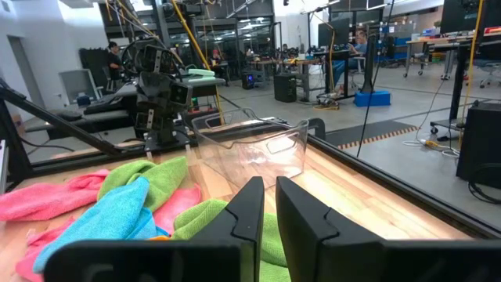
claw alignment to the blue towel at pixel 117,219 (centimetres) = left by 19 and down by 16
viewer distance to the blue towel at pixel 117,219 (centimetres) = 34
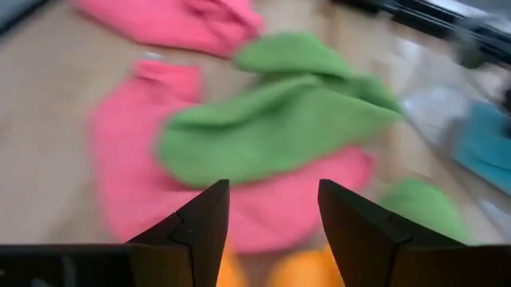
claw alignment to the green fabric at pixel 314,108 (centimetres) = right by 4 and up by 1
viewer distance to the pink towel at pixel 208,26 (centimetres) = 30
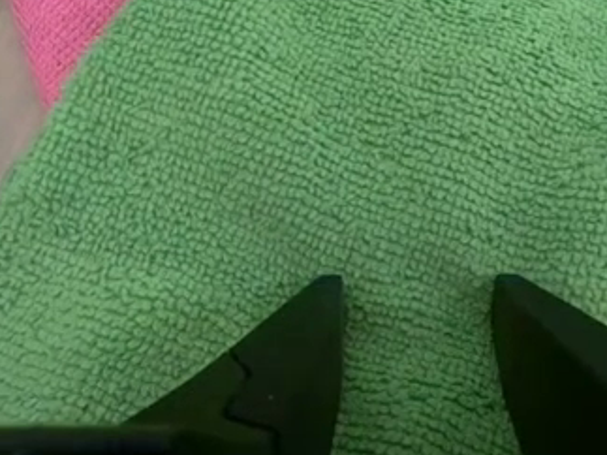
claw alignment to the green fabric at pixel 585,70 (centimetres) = right by 3 and up by 4
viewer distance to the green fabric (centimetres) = 12
